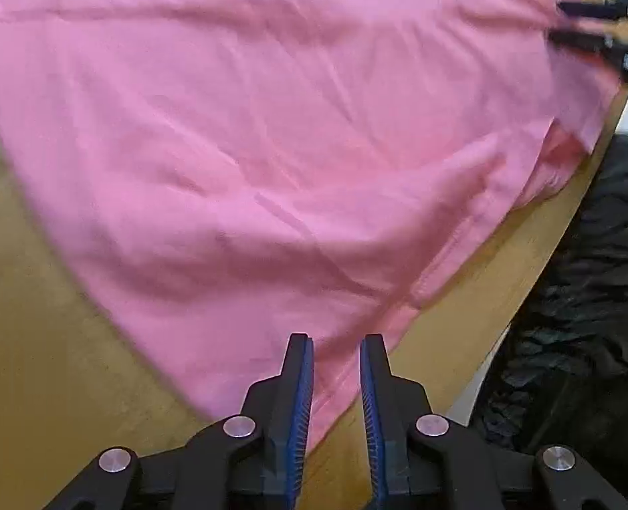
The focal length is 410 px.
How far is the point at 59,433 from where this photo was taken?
0.125 meters

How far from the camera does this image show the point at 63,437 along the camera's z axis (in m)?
0.125

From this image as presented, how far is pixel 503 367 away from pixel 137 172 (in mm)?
334

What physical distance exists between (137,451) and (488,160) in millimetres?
206

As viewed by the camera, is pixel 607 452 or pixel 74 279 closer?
pixel 74 279

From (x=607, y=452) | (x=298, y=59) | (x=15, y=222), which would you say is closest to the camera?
(x=15, y=222)

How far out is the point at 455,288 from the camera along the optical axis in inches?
6.91

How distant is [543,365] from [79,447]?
0.328 meters

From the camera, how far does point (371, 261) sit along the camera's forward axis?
0.162 m

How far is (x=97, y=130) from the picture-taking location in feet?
0.447

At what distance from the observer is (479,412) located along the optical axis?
0.349 m

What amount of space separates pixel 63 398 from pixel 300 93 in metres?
0.157

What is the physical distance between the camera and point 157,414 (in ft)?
0.462

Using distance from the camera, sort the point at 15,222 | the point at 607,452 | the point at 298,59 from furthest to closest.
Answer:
the point at 607,452 → the point at 298,59 → the point at 15,222

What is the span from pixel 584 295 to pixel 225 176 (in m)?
0.271

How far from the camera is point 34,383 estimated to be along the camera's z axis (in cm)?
12.4

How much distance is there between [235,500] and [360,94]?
0.526 ft

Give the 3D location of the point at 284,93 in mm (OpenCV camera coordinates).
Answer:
(-13, -67, 160)

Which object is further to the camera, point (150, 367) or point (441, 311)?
point (441, 311)

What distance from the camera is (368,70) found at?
0.563ft

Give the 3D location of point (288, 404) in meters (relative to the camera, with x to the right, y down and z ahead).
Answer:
(-0.006, 0.035, 0.090)

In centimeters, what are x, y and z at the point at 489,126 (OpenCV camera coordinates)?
(9.1, -6.6, 18.9)

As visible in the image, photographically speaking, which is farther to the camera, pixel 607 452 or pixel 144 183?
pixel 607 452
